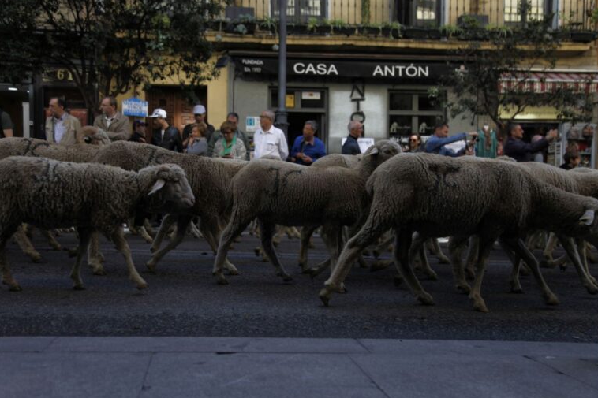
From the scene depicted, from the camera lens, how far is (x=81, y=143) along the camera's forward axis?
9.89 metres

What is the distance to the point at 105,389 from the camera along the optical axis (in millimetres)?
3894

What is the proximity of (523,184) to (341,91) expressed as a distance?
15424 millimetres

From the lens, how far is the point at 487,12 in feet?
74.9

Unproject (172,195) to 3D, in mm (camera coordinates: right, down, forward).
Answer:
(-1216, -38, 7159)

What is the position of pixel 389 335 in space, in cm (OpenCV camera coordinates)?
(68, 102, 557)

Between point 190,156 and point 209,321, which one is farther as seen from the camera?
point 190,156

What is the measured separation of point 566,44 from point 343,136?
23.1ft

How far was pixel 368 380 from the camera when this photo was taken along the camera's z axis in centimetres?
419

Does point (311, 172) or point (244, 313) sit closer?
point (244, 313)

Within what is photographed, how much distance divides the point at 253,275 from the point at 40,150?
10.5ft

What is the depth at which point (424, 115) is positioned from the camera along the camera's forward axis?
875 inches

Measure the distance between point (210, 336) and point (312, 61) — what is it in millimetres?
16733

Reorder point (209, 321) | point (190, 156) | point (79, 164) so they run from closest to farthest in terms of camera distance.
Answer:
point (209, 321) → point (79, 164) → point (190, 156)

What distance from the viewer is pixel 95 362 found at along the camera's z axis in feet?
14.4

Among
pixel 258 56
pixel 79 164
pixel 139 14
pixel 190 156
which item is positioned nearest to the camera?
pixel 79 164

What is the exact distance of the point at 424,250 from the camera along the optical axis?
8.46m

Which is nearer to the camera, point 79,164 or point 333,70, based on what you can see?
point 79,164

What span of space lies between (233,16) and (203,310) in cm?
1638

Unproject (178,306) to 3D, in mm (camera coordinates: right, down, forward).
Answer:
(-1022, 911, 6330)

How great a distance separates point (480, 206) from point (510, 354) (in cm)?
177

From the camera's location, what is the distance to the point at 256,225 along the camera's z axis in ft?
44.0

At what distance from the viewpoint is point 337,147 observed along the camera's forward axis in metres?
21.9
